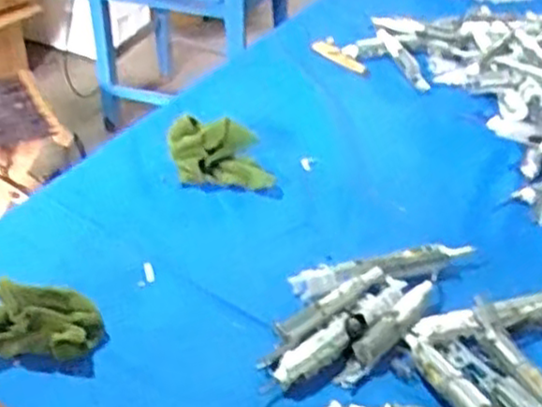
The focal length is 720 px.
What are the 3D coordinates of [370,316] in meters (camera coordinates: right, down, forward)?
(0.076, 0.087, 0.551)

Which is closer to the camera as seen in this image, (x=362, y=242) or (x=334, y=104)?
(x=362, y=242)

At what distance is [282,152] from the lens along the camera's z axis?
0.772 metres

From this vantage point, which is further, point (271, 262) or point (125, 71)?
point (125, 71)

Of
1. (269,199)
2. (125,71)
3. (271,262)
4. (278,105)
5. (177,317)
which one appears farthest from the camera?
(125,71)

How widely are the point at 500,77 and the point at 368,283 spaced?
0.359 m

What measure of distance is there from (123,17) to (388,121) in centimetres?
155.6

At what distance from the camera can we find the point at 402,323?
0.551 meters

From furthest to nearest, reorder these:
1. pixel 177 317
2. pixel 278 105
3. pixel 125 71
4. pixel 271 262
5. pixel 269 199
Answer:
pixel 125 71 → pixel 278 105 → pixel 269 199 → pixel 271 262 → pixel 177 317

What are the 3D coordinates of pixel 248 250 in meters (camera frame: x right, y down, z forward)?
(-0.020, 0.042, 0.648)

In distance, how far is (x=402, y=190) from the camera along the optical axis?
72.7 cm

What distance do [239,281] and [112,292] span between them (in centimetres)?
11.0

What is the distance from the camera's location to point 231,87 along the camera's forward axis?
883 mm

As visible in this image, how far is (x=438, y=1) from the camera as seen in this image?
1136mm

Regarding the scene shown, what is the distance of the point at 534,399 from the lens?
500 millimetres

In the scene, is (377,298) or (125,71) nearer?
(377,298)

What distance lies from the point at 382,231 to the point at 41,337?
1.066ft

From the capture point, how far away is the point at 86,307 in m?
0.542

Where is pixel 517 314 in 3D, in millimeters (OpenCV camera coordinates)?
(191, 87, 564)

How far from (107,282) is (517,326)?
1.124 ft

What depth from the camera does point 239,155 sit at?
0.743 m

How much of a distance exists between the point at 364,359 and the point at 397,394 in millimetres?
34

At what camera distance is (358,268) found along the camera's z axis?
59.1 centimetres
